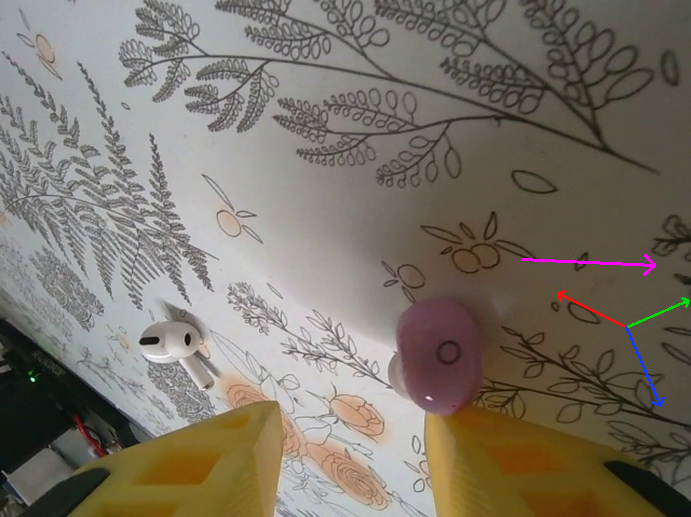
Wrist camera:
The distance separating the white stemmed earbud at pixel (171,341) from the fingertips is 85 mm.
